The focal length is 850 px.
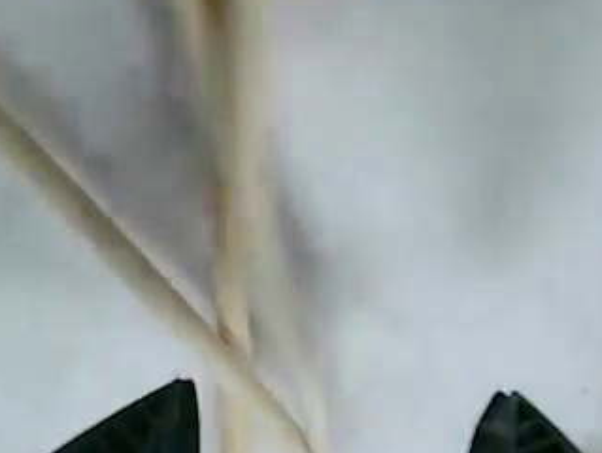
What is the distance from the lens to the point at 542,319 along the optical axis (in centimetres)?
15.0

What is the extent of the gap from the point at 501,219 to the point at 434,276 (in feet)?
0.047

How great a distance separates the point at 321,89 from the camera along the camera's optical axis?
13.6 cm

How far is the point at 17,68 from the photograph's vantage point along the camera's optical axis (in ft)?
0.442

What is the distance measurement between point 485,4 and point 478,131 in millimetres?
19

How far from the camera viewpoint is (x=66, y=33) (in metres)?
0.133

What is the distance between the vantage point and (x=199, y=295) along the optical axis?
0.491 ft

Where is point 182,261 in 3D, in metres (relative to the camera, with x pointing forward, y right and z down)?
(0.147, -0.021, 0.006)

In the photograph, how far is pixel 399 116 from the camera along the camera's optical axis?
0.138 m

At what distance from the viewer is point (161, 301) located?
149 mm

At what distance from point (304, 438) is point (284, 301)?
0.097 ft

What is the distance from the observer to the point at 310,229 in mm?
145

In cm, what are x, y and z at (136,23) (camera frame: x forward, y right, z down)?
(13.3, -2.5, -3.1)

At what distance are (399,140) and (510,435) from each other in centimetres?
5.0

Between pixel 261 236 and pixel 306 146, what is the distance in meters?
0.017

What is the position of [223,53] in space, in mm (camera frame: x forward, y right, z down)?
(134, -12, -26)

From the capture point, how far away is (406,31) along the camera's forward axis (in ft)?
0.437

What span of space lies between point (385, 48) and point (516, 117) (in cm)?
2.3
